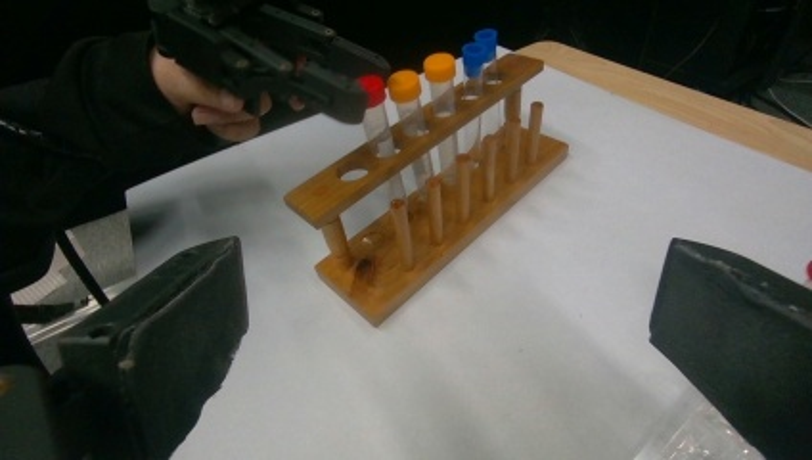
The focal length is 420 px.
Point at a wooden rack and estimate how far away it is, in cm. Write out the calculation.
Location: (382, 263)
Opposite edges: (316, 270), (541, 120)
Apparent size = √((541 - 316)² + (270 - 120)²) = 270 px
Physical size ≈ 20.9 cm
Depth = focal length × physical size / apparent size = 420 × 20.9 / 270 = 32.5 cm
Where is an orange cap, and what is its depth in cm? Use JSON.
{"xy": [441, 62], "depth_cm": 27.3}
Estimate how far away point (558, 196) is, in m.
0.348
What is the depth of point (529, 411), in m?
0.229
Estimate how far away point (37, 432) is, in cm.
4.4
